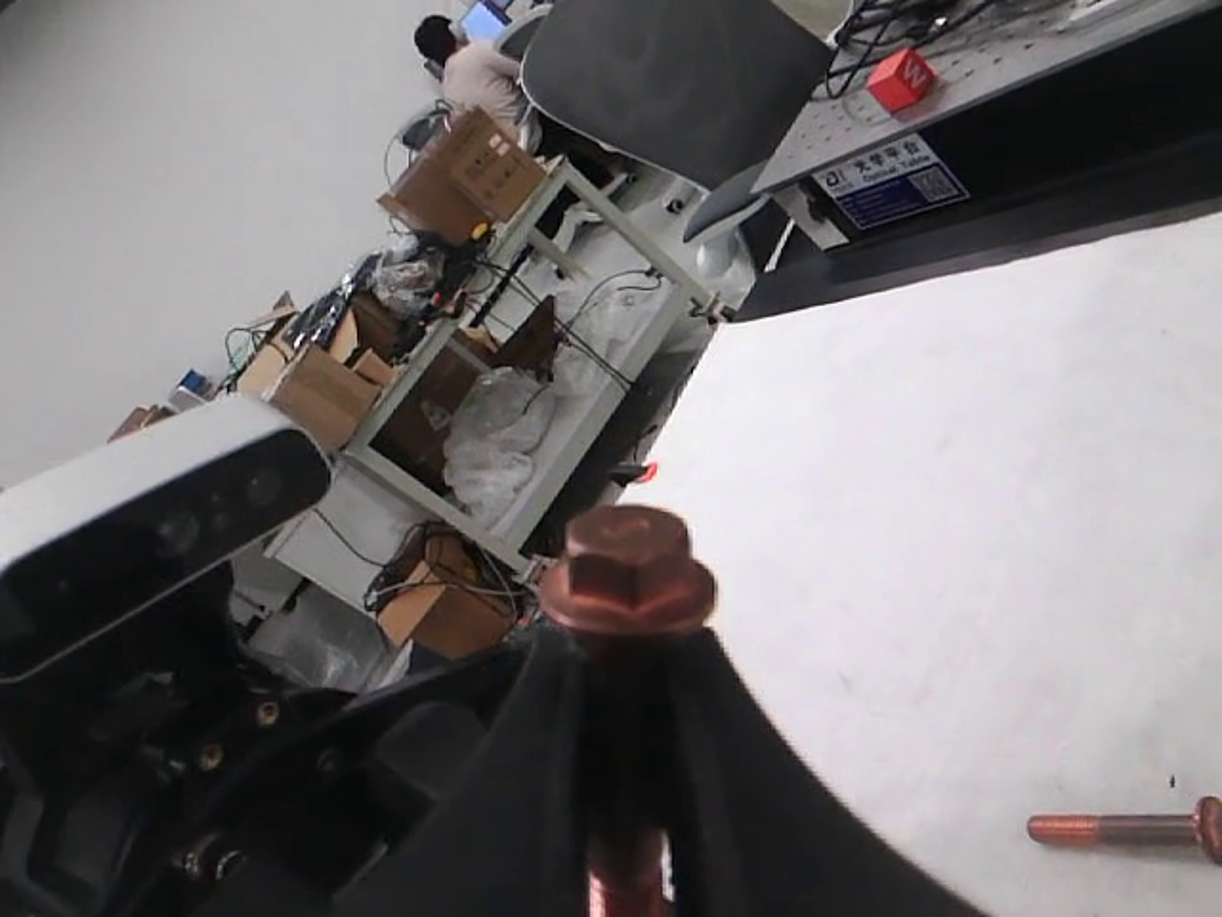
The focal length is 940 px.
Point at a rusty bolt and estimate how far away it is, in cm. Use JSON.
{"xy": [631, 577], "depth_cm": 9.7}
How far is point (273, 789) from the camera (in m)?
0.202
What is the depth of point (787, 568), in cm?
55.2
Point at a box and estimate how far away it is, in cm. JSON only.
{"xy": [451, 619], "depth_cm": 250.5}
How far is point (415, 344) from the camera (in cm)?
259.4
